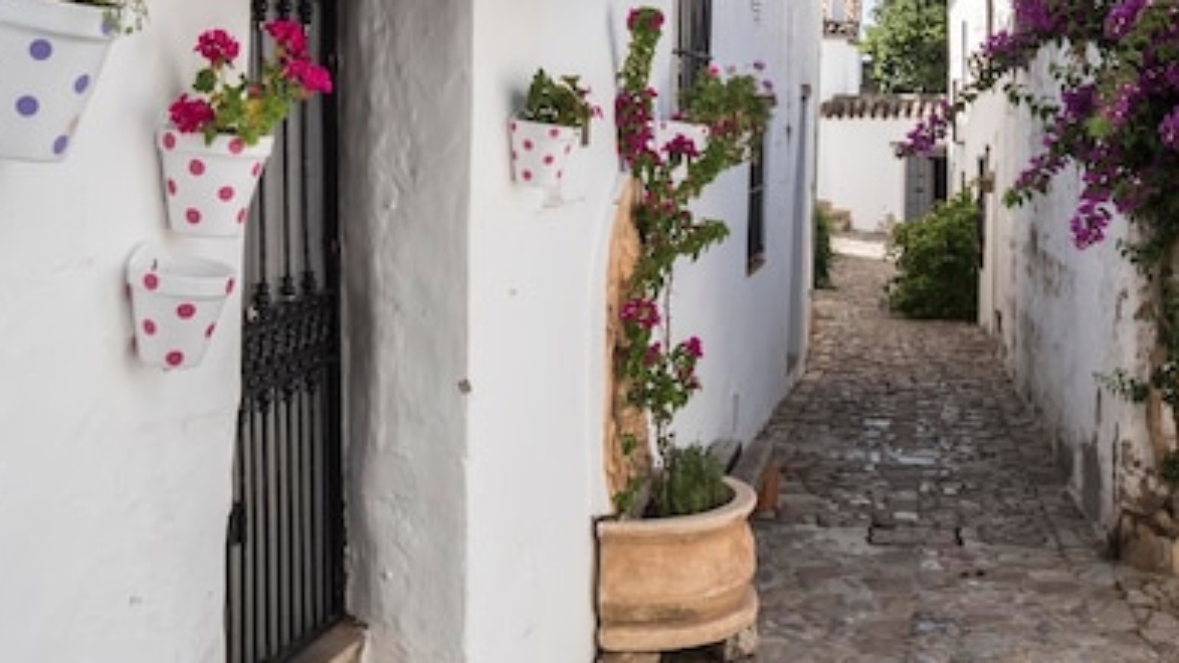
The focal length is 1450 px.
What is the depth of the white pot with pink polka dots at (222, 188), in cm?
314.8
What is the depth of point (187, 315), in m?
3.039
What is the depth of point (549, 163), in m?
5.039
